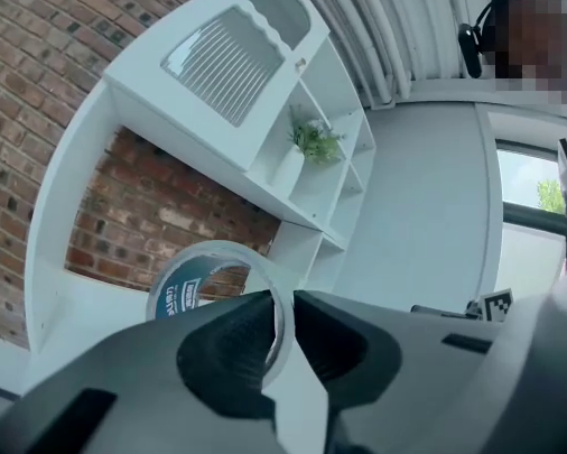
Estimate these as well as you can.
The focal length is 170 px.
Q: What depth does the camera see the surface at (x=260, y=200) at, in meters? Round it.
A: 0.55 m.
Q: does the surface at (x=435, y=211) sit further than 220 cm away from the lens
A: No.
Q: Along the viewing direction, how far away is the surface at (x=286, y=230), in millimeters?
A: 765 mm.
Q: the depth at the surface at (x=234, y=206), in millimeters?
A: 701 mm.
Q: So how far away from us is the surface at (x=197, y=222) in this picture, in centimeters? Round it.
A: 61 cm.
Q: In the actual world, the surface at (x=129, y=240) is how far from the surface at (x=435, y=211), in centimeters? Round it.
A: 156 cm.
